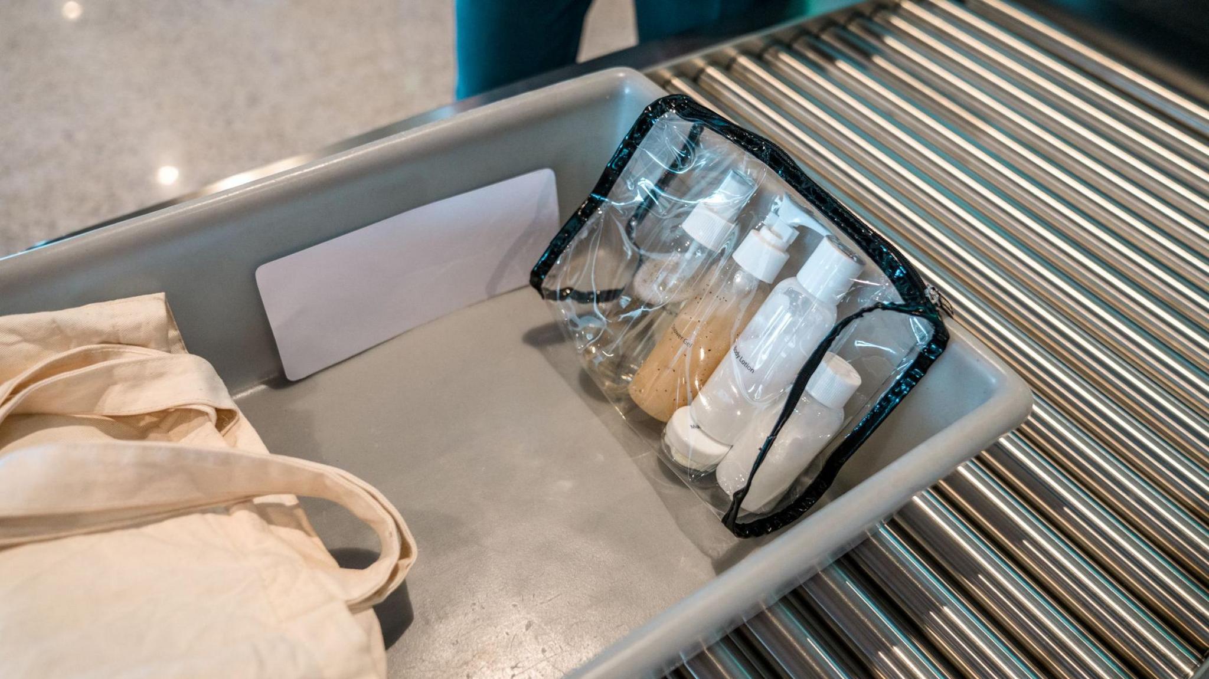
<question>Measure the white pump cap at (718, 212) to the white plastic bottle at (765, 357), straight line. Give it in cm.</question>
<answer>9.2 centimeters.</answer>
<question>So how far is the clear plastic toiletry bag at (738, 313) from the amber liquid bottle at (711, 321) in cm?</question>
<answer>1.5 centimeters.</answer>
<question>Let me check the distance from the spot at (923, 560) to the spot at (649, 307). Give it in cm.</question>
<answer>20.1 centimeters.</answer>
